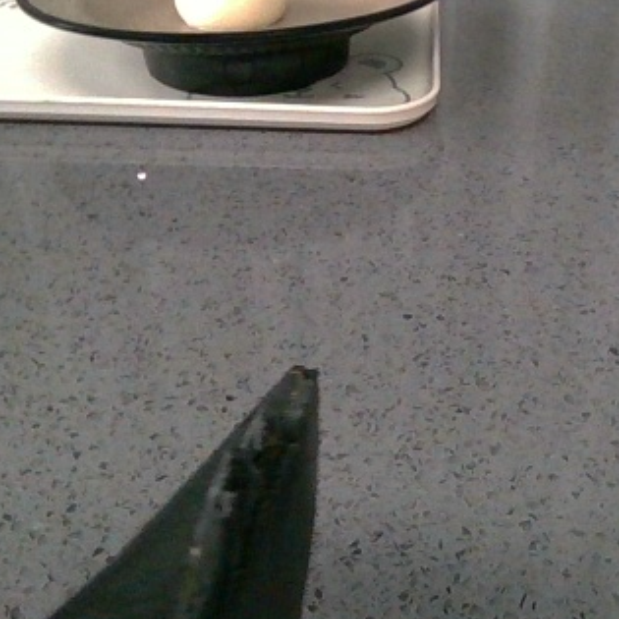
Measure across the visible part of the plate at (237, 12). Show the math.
Physical size ≈ 17.6 cm
Edges: (49, 23), (430, 2)
Size in pixels = √((430 - 49)² + (23 - 2)²) = 382 px
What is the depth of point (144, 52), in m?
0.426
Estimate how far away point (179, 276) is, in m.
0.274
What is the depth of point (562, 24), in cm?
54.0
